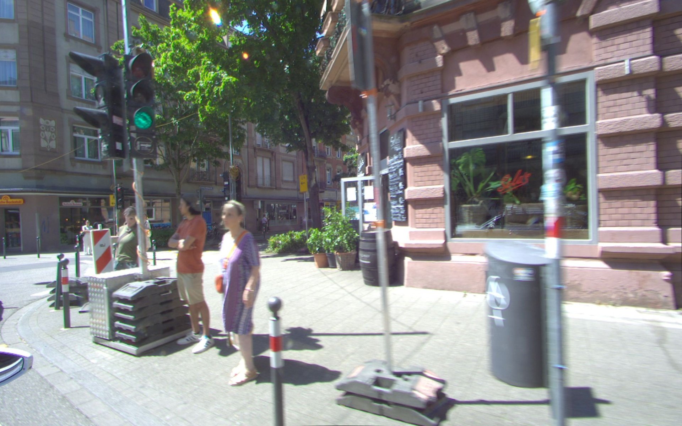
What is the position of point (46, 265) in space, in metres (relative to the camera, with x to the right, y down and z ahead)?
(-10.08, 1.50, 11.92)

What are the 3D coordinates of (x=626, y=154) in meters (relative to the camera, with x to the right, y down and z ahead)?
(3.75, -0.82, 4.60)

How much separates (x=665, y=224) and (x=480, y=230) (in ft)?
7.64

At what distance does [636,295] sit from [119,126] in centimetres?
674

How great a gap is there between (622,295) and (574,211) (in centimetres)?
122

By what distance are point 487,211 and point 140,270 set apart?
19.1 feet

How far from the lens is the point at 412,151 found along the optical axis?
605 cm

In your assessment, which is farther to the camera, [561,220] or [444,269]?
[444,269]

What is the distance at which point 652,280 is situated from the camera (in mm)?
4394

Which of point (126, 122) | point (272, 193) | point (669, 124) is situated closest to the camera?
point (126, 122)

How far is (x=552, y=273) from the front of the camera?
195 inches

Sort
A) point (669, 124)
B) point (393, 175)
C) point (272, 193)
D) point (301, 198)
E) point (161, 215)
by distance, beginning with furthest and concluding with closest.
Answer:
point (301, 198) > point (272, 193) > point (161, 215) > point (393, 175) > point (669, 124)

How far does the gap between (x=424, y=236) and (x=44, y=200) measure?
2243cm

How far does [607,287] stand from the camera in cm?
463

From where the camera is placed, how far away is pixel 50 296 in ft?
20.8

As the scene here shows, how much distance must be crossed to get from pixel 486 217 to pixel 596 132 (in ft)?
7.15

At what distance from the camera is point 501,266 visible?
5.30 m

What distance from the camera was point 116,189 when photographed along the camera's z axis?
710 inches

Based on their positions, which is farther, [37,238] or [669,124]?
[37,238]

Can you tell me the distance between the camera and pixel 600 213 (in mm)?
4738

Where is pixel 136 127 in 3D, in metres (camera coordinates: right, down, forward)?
(-2.43, -1.04, 4.12)

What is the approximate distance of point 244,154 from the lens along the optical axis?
32063 millimetres
